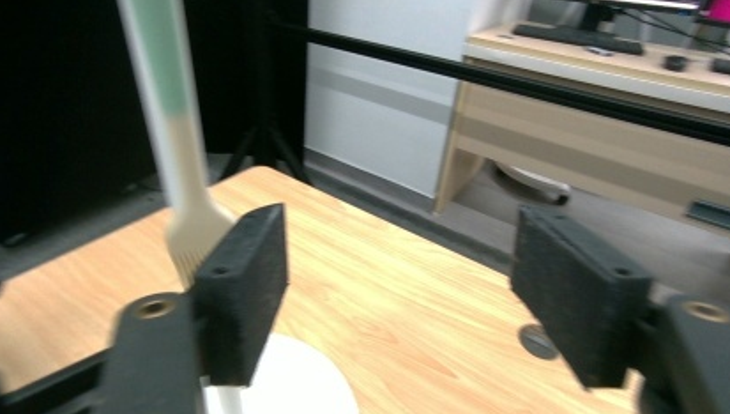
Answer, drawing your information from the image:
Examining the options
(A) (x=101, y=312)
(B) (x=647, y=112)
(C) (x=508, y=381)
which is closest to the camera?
(C) (x=508, y=381)

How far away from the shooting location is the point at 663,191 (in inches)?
46.15

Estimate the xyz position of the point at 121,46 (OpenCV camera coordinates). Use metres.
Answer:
(-0.822, -0.540, 1.286)

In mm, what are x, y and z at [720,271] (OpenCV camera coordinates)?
(1358, 247, 1452)

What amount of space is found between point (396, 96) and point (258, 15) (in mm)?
584

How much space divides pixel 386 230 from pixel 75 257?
16.61 inches

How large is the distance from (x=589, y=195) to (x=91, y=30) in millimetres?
2116

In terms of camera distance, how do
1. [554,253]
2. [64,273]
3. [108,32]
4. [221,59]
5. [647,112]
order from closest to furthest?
[554,253] < [64,273] < [647,112] < [108,32] < [221,59]

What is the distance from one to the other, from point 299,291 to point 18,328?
29.5 centimetres

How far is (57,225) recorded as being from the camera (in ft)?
4.448

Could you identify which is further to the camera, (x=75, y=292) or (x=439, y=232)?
(x=439, y=232)

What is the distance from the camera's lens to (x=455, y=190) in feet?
5.799

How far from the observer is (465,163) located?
1.750m

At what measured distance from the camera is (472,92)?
1386 millimetres

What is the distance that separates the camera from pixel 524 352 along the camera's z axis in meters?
0.432

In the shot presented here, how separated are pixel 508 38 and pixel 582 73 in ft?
1.015

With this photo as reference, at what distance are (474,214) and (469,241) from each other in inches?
7.86

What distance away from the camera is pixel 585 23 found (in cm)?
143.0

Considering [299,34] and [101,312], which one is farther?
[299,34]

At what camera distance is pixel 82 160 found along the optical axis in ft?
4.382

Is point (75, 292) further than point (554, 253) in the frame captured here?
Yes

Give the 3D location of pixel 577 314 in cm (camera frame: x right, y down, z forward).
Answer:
(4.2, 2.1, 7.6)

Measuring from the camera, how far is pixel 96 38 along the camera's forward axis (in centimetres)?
121.7
